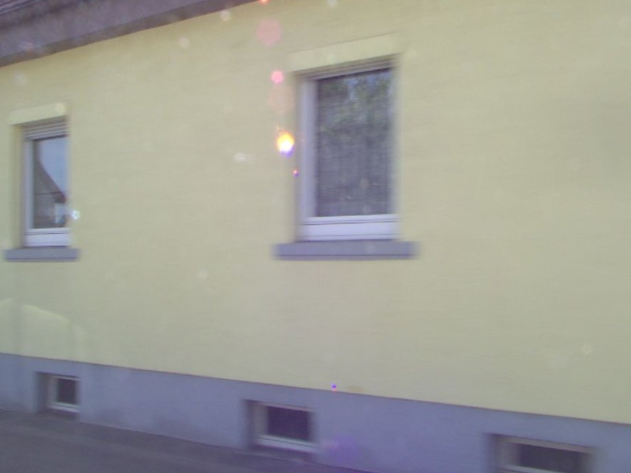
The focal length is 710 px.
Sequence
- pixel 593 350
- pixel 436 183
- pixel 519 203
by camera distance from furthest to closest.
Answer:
pixel 436 183
pixel 519 203
pixel 593 350

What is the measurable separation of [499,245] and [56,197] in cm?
479

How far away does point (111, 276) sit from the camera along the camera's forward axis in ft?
21.4

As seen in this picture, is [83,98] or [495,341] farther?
[83,98]

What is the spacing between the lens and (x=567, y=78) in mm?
4367

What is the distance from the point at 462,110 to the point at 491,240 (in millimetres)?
830

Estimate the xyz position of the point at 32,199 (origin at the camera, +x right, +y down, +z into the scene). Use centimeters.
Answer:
(-296, -36, 738)

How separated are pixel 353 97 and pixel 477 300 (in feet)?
5.99

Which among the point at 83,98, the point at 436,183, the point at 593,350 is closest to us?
the point at 593,350

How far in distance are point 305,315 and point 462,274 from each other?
4.23ft

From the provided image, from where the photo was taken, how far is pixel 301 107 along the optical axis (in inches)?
217

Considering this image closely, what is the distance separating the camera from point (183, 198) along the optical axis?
6.05 metres

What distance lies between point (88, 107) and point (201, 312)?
230 centimetres

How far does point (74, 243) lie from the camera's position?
22.2 ft

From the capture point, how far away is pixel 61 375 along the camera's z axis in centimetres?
716

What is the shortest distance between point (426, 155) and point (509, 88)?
0.67 meters

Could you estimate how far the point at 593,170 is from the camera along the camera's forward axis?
4.26 metres

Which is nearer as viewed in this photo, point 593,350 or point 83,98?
point 593,350

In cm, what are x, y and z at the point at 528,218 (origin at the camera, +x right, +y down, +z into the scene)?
(133, -11, 447)

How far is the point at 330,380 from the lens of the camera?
203 inches

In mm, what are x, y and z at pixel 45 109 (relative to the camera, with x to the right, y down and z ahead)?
(-2670, -1207, 7053)

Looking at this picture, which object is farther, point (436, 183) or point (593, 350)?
point (436, 183)

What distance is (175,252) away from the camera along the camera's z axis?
6.07m
